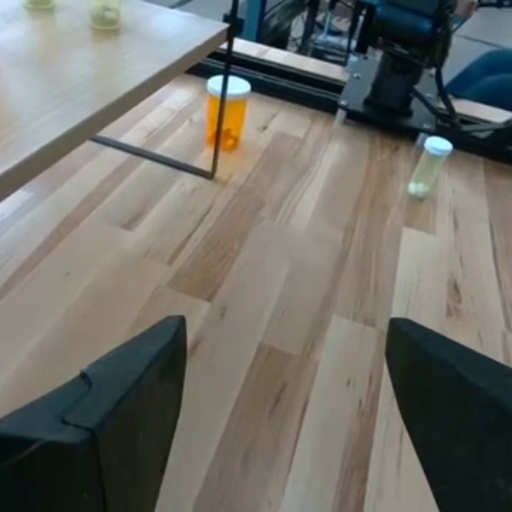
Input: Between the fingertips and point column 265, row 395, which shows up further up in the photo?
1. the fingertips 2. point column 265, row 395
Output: 1.
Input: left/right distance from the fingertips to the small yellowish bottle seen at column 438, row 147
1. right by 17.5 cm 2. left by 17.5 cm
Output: 1.
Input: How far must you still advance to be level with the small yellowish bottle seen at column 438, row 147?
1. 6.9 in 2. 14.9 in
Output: 2.
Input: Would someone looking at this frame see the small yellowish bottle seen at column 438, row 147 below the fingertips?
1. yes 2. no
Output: 2.
